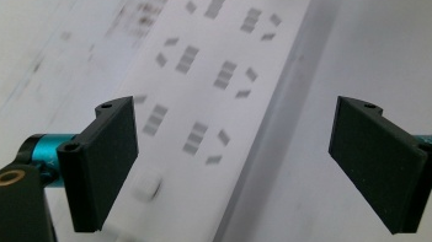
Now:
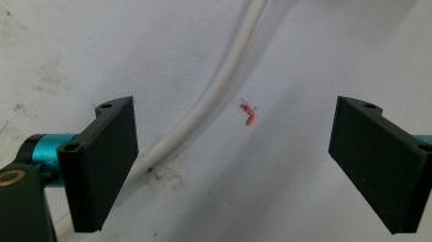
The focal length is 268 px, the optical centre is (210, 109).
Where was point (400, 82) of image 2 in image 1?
out of view
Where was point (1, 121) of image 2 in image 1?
out of view
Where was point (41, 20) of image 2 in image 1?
out of view
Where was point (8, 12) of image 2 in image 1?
out of view
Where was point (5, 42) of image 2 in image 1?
out of view
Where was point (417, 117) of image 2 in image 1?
out of view
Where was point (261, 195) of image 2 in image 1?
out of view
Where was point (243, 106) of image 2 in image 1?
out of view
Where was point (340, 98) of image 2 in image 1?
on the gripper
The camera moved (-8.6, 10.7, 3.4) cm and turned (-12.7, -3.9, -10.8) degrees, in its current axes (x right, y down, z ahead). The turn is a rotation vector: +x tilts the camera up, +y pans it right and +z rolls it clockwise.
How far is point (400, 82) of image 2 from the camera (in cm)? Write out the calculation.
Same point in image 1: out of view, so can't triangulate
Depth by eye ≈ 13.6 cm
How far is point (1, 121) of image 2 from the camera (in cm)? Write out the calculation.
Same point in image 1: out of view, so can't triangulate
Depth by eye ≈ 14.1 cm
